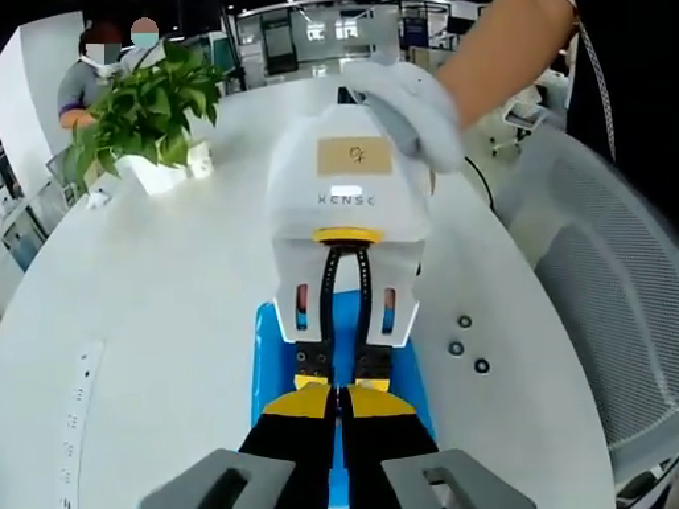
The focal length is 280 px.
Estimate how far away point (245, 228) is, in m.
0.401
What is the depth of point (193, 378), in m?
0.239
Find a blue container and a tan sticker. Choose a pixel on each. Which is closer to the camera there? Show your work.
Blue container: pixel (274, 364), depth ≈ 22.2 cm
Tan sticker: pixel (341, 156), depth ≈ 9.0 cm
Comparison: 9.0 < 22.2
Closer to the camera: tan sticker
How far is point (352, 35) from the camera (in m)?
3.996
